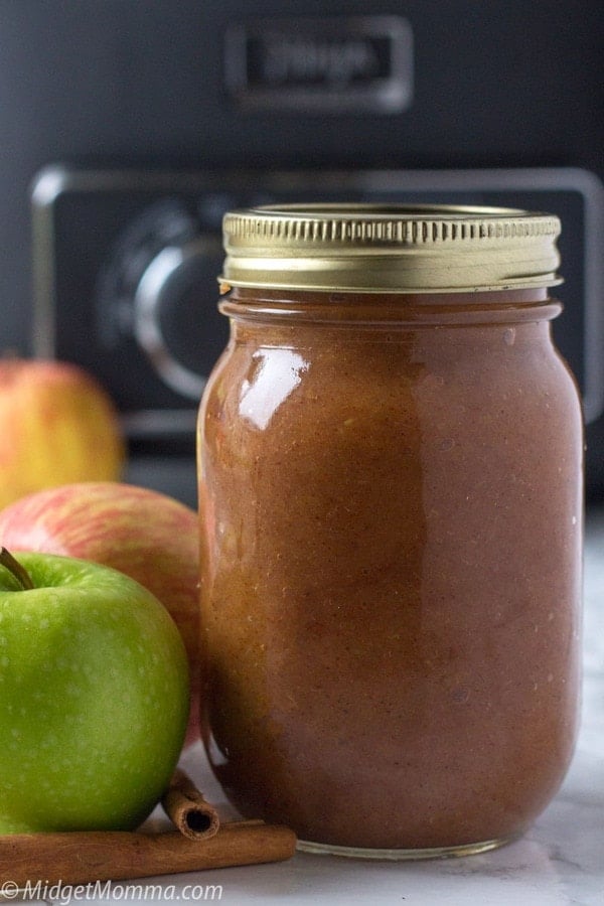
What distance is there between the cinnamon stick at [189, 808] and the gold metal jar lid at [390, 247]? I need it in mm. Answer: 126 mm
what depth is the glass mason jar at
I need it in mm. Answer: 416 mm
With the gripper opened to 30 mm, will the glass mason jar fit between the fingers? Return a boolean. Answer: false
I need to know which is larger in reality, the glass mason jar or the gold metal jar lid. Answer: the glass mason jar
